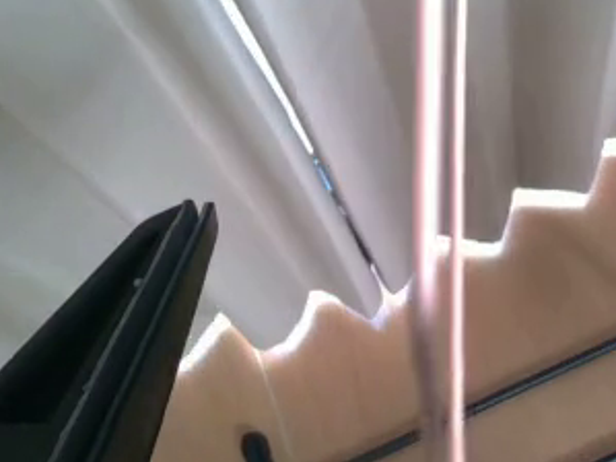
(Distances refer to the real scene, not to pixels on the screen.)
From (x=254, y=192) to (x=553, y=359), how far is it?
0.599 metres

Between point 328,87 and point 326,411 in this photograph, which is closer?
point 328,87

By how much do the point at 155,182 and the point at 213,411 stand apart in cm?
58.4

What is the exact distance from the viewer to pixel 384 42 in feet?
2.539

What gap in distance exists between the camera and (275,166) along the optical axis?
2.726ft

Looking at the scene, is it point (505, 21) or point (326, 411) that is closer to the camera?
point (505, 21)

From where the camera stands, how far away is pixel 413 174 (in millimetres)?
1012

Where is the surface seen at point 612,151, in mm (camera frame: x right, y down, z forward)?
(589, -156, 1245)

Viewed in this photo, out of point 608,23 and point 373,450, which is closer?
point 608,23

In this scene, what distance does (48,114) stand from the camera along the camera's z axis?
0.682 metres

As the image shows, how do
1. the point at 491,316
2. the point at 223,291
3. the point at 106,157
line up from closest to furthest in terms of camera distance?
the point at 106,157, the point at 223,291, the point at 491,316

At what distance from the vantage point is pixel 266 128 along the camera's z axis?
2.494ft

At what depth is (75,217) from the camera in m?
0.827

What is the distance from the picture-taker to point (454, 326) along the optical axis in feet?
3.930

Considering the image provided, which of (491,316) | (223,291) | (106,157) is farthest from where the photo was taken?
(491,316)

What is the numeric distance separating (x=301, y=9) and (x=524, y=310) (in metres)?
0.736

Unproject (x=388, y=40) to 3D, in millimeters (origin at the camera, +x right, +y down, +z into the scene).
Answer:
(93, -218, 771)

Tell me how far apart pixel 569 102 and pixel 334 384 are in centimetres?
62.9

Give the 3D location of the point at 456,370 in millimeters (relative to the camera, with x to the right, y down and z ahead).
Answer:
(260, 243, 1157)

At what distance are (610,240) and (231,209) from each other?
711mm

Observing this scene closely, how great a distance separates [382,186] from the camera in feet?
3.196

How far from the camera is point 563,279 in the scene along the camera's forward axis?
117.9 cm

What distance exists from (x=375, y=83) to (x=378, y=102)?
0.032 meters
